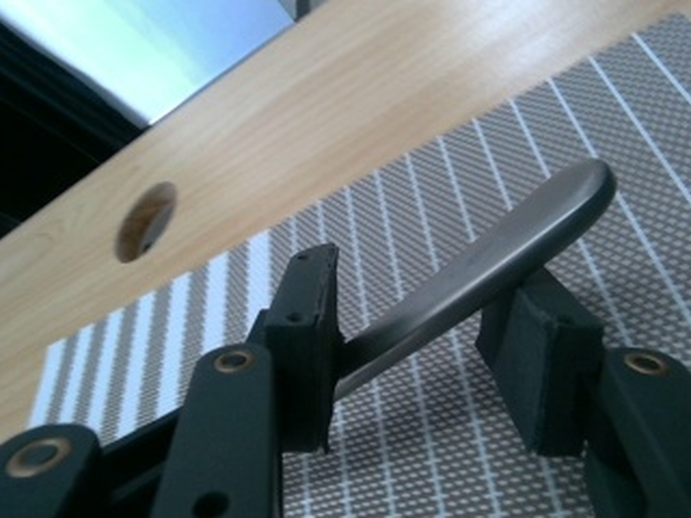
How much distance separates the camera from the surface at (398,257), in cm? Roughly 14.8 centimetres.
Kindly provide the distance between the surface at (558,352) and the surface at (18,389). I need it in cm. Roughly 28.3 centimetres.
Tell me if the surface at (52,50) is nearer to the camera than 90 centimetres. No.
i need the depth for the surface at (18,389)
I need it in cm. Roughly 25.6 centimetres.
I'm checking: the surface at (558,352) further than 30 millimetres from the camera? Yes.
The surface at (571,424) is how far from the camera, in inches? Roughly 2.8 inches.
